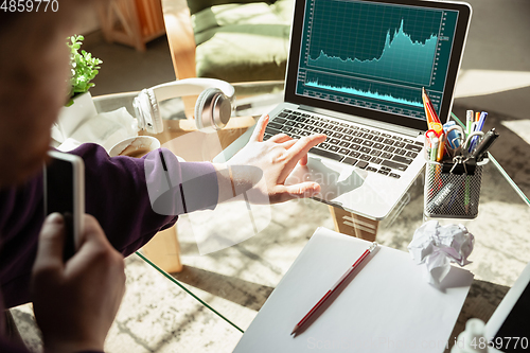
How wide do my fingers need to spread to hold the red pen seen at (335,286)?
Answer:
Approximately 0.6 cm.
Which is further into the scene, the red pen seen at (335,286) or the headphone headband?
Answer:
The headphone headband.
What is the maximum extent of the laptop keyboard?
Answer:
Approximately 22.1 cm.
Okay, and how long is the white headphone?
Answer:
Approximately 15.5 cm.
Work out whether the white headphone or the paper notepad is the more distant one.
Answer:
The white headphone.
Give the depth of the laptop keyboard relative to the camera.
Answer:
Approximately 86.3 cm.
